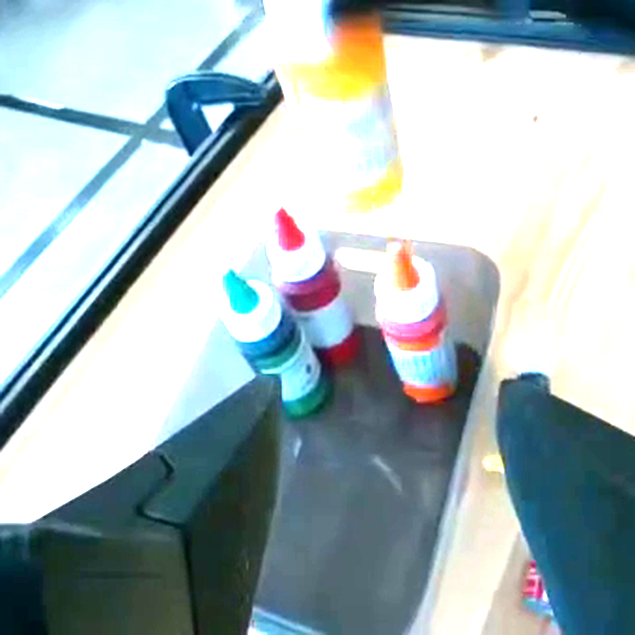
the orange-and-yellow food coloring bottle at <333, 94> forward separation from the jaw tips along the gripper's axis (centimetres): 9.5
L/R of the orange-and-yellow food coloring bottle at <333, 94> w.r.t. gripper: left
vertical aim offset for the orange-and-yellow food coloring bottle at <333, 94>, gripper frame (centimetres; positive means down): -5.2
